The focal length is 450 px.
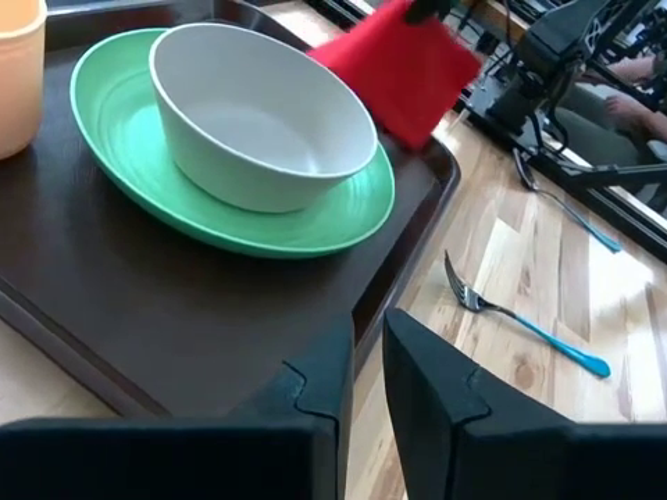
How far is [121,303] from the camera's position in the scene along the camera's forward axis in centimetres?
25.0

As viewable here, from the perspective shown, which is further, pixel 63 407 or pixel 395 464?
pixel 395 464

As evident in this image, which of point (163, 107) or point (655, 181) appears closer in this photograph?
point (163, 107)

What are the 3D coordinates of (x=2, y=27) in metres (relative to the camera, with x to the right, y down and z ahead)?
(-0.191, -0.129, 0.257)

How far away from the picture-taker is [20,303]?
0.223 m

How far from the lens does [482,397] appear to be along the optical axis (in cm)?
6.3

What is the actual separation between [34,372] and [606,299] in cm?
54.9

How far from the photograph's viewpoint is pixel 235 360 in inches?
10.18

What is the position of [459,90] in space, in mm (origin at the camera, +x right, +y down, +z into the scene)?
(136, -172, 488)

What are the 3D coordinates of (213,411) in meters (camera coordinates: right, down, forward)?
(-0.063, 0.085, 0.234)

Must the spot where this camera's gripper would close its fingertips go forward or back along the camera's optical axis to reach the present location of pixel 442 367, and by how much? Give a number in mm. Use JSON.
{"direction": "back", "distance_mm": 36}

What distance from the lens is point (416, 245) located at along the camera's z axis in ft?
1.281

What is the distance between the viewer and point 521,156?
66.4 centimetres

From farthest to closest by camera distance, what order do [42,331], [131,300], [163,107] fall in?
[163,107] → [131,300] → [42,331]

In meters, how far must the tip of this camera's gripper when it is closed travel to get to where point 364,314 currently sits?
0.211

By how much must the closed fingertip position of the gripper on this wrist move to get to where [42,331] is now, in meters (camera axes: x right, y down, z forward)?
(-0.144, 0.017, 0.095)

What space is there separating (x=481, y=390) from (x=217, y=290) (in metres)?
0.238

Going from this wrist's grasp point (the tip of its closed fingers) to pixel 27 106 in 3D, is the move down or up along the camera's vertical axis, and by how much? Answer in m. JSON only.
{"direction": "up", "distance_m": 0.103}

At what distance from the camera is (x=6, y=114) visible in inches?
9.72

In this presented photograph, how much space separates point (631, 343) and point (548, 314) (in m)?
0.120

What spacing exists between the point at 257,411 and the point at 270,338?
0.223 metres

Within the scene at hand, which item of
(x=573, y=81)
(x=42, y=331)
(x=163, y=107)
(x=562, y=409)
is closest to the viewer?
(x=42, y=331)

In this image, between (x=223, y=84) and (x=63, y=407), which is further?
(x=223, y=84)

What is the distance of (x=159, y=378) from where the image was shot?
0.233m

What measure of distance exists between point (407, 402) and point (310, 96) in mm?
338

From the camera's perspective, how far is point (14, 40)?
0.734 feet

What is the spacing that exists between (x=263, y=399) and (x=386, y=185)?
32.9 cm
